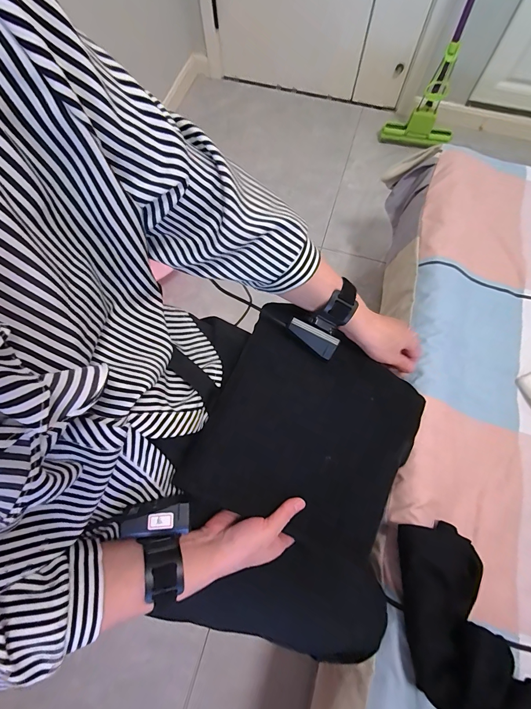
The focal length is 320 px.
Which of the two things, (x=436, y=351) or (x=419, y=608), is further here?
(x=436, y=351)

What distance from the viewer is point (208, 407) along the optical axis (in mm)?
406

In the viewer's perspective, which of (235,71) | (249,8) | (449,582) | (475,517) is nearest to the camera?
(449,582)

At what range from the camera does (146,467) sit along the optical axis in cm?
33.2

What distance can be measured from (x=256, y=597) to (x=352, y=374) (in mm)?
326

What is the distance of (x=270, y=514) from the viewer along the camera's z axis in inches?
14.67

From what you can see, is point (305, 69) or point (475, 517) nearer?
point (475, 517)

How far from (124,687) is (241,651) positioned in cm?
28.9

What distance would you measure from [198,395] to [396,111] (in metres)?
1.67

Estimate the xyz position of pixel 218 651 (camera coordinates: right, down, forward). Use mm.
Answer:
(-112, 711, 777)

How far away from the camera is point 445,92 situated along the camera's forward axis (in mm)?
1145

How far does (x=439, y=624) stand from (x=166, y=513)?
0.40m

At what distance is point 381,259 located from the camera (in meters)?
1.19

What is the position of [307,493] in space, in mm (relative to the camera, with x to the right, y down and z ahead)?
(51, 168, 392)

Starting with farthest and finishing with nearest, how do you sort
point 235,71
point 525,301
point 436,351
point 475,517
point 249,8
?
point 235,71, point 249,8, point 525,301, point 436,351, point 475,517

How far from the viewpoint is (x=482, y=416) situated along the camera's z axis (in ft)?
1.98

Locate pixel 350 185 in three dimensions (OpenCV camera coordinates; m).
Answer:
(0.337, -0.671, 1.285)

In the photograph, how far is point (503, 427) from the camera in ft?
1.99

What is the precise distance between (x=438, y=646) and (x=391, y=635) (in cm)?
6.7

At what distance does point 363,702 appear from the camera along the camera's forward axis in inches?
18.09

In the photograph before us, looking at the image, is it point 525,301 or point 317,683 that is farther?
point 525,301

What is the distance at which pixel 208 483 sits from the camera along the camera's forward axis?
376mm

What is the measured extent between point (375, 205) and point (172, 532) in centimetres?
126.6
